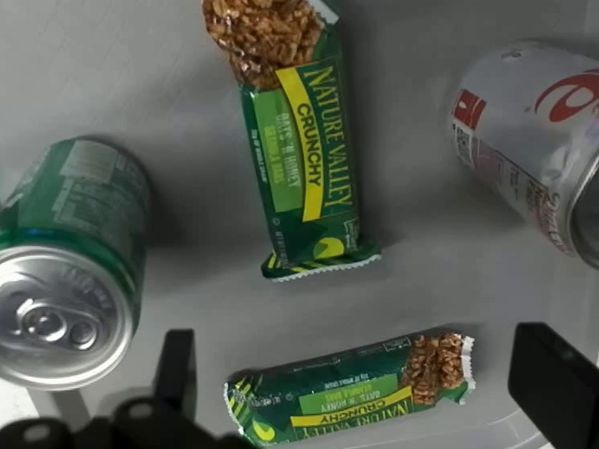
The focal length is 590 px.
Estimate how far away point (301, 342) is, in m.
0.324
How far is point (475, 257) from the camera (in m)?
0.302
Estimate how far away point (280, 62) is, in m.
0.227
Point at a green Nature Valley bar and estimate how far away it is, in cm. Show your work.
Location: (350, 394)
Opposite edges: (230, 415), (471, 360)
Span in pixels = sqrt((471 - 230)**2 + (415 - 360)**2) = 247 px
Actual span ~ 13.4 cm
Depth = focal length * actual span / span in pixels = 590 * 13.4 / 247 = 32.0 cm
